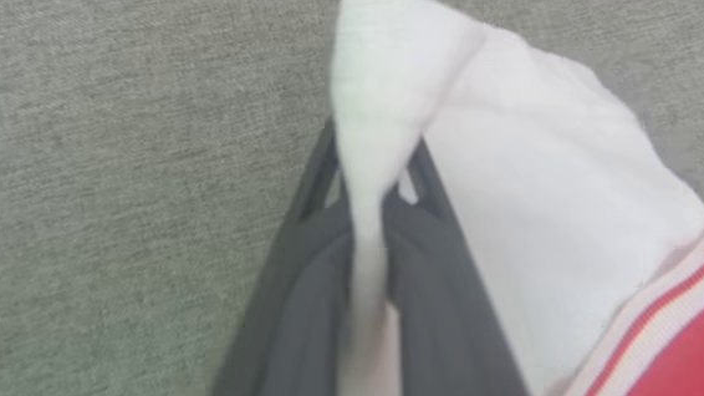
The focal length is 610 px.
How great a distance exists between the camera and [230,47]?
6.47 inches

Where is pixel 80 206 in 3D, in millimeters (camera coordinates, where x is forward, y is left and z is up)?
(157, 66, -1)

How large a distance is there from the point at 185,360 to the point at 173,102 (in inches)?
2.49

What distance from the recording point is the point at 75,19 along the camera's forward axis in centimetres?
16.1

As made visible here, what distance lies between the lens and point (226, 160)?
0.162 metres

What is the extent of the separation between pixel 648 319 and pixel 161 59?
0.476 ft

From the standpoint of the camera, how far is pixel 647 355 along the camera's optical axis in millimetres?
162

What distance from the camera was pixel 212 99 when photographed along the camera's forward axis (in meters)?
0.163

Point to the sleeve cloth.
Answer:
[479,136]

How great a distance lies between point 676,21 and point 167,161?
0.158m

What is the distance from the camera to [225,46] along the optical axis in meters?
0.164

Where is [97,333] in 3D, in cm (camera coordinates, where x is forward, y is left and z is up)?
(15.6, 5.9, -3.1)

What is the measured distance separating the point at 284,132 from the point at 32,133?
62 mm

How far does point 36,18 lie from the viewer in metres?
0.160

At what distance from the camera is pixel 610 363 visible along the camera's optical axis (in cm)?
15.9
